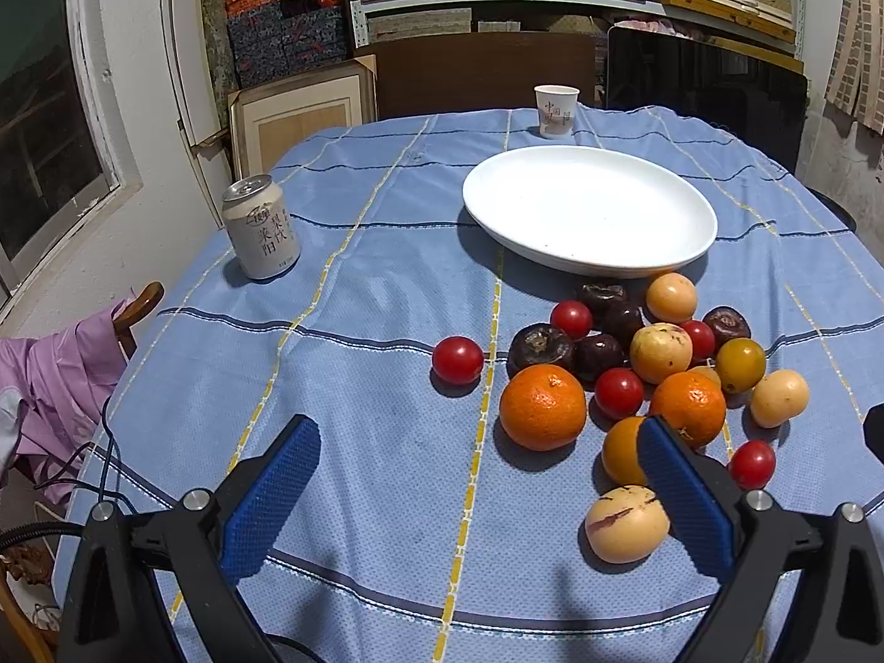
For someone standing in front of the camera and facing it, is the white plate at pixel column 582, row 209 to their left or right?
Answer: left
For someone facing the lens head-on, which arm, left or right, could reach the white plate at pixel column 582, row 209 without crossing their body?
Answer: left
